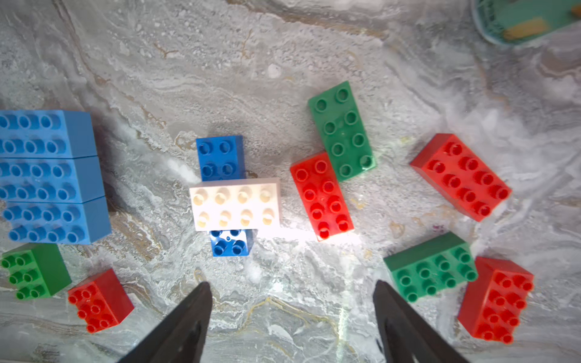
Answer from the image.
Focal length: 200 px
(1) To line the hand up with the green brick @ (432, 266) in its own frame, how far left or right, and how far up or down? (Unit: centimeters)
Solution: To center the green brick @ (432, 266) on the tool axis, the gripper moves 11.8 centimeters right and 5.0 centimeters down.
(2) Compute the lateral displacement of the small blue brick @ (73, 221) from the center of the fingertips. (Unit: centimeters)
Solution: The side offset from the fingertips to the small blue brick @ (73, 221) works out to 16.4 centimeters left.
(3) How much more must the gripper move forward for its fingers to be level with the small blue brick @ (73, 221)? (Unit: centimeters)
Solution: Depth-wise, along the approach, the small blue brick @ (73, 221) lies in front of the fingers by 5.9 centimeters.
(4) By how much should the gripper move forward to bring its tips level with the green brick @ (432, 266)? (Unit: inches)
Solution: Along where the gripper points, the separation between its tips and the green brick @ (432, 266) is 2.4 inches.
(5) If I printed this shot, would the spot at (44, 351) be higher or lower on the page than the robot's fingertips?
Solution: The spot at (44, 351) is lower in the shot.
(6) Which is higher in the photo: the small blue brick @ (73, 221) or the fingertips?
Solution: The small blue brick @ (73, 221) is higher in the photo.
